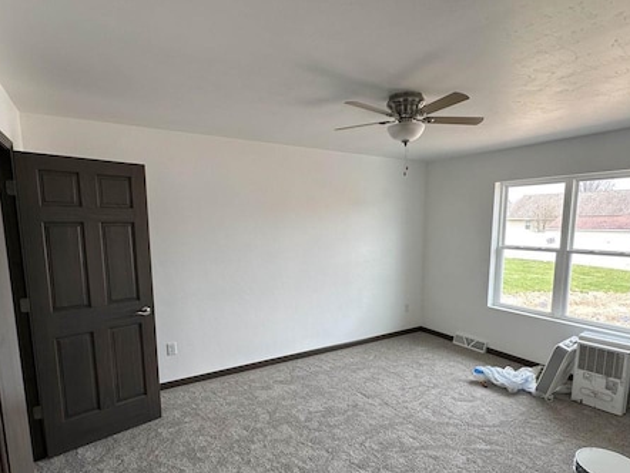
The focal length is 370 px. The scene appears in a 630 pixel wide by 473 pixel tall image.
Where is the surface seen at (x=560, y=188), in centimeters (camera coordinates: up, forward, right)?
(48, 388, 259)

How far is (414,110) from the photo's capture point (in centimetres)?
255

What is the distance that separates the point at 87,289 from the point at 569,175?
444 centimetres

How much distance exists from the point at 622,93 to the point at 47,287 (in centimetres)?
405

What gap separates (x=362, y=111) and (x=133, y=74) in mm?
1589

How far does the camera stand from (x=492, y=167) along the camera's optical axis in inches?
176

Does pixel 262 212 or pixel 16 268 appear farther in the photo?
pixel 262 212

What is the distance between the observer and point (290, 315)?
4323 mm

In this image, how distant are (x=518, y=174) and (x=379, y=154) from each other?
161cm

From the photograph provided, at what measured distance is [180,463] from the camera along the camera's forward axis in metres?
2.42

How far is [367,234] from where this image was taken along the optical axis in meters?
4.88

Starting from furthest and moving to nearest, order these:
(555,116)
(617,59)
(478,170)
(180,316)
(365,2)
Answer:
(478,170) → (180,316) → (555,116) → (617,59) → (365,2)

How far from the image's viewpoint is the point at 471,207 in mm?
4725

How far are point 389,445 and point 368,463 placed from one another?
0.28 m

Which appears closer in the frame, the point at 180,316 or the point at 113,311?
the point at 113,311

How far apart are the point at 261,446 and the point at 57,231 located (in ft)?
6.81

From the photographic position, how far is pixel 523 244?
4210 millimetres

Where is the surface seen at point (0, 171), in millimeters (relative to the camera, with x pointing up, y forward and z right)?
(384, 2462, -1957)

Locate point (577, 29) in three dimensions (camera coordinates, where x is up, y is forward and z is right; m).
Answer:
(0.92, 1.74, 1.19)

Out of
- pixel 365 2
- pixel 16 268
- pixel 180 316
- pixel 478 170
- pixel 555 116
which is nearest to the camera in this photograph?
pixel 365 2

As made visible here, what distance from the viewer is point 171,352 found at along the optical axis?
143 inches

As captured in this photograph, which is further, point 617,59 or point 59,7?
point 617,59

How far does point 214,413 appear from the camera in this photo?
10.1ft
